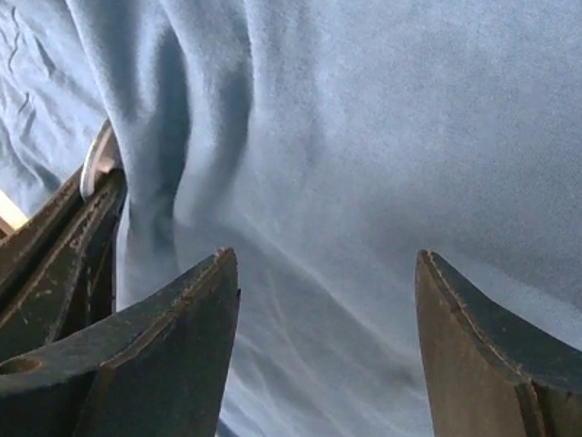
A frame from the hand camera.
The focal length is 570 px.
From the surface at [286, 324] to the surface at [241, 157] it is 3.0 in.
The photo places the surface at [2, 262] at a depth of 7.8 in.
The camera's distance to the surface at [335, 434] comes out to 10.0 in.
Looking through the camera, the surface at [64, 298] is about 7.8 in away.
